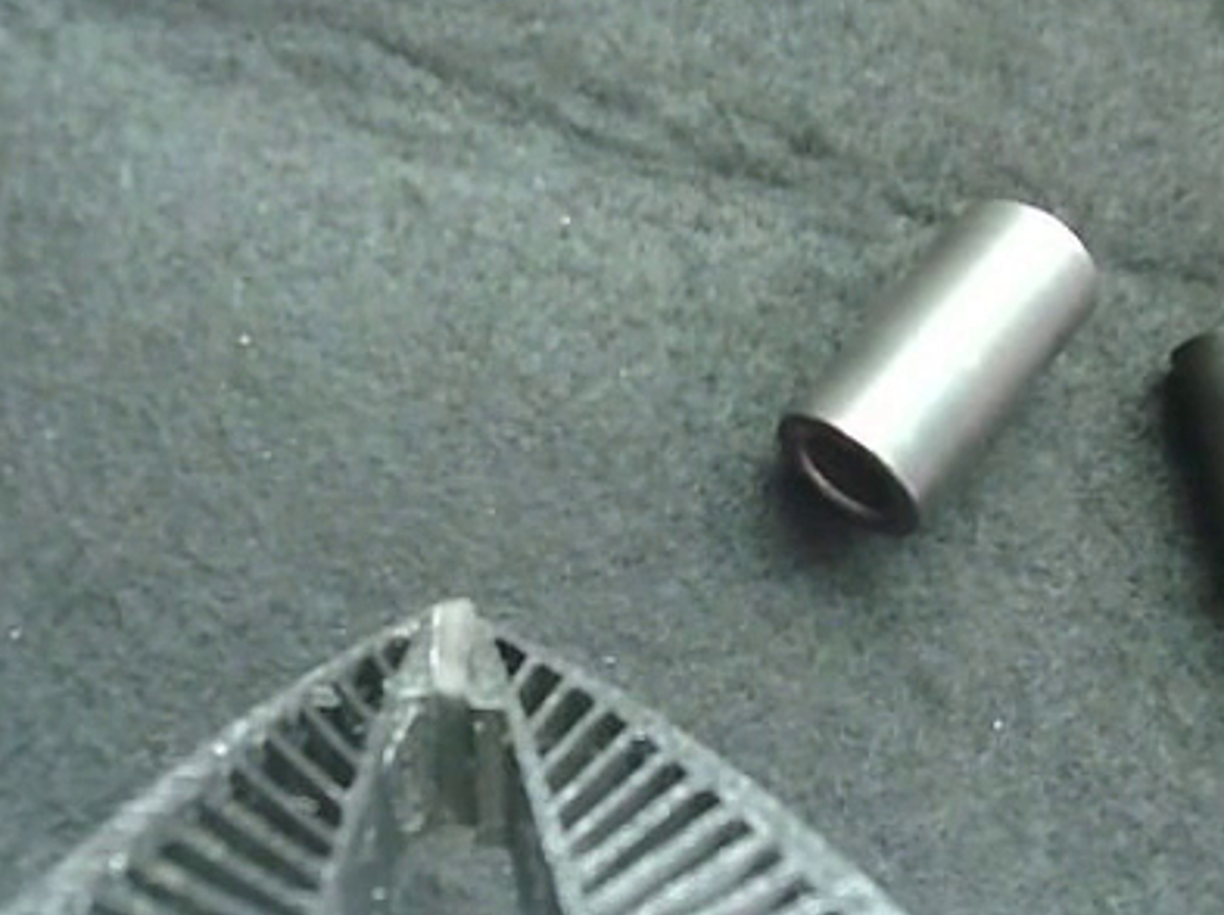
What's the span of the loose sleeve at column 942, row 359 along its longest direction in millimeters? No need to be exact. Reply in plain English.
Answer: End to end, the loose sleeve at column 942, row 359 spans about 35 millimetres.
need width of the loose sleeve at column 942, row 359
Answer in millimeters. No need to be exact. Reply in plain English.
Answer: The real width of the loose sleeve at column 942, row 359 is roughly 15 millimetres.
